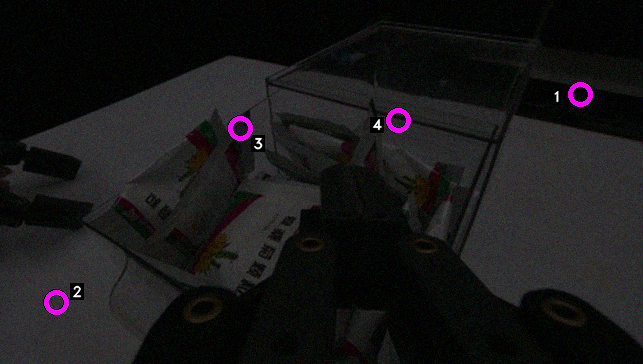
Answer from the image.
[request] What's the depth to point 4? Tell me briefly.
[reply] Roughly 7.5 inches from the viewpoint.
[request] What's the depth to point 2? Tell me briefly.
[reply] Roughly 8.7 inches.
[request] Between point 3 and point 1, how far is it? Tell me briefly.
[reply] About 87.8 inches.
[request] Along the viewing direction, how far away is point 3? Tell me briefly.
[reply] Roughly 6.8 inches from the viewpoint.
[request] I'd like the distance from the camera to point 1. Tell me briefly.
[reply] Point 1 sits about 70.6 inches away.
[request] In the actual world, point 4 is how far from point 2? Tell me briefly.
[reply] Looks like 10.0 inches.
